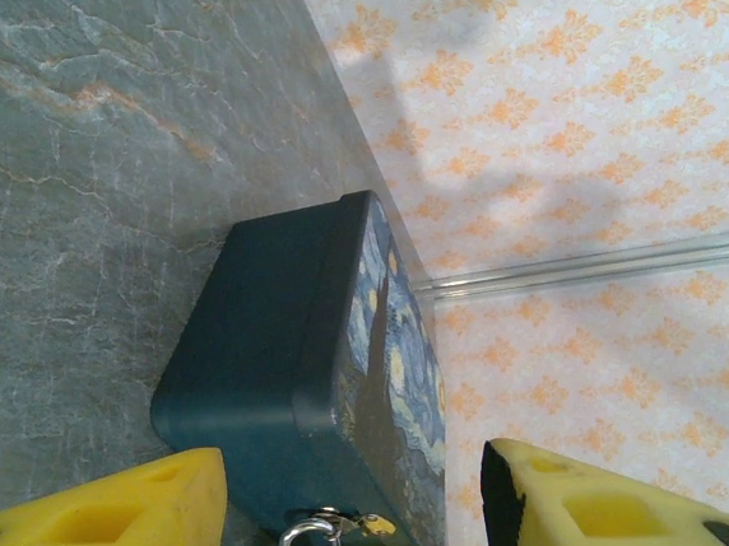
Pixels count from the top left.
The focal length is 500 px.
The image puts the surface at [628, 163] at a depth of 64.7 cm.
The camera sees the surface at [187, 390] at a depth of 17.9 cm.
The surface at [163, 367] appears at a camera distance of 19.1 cm.
The image puts the surface at [728, 88] at a depth of 55.0 cm.
The camera is separated from the surface at [714, 229] by 75.9 cm.
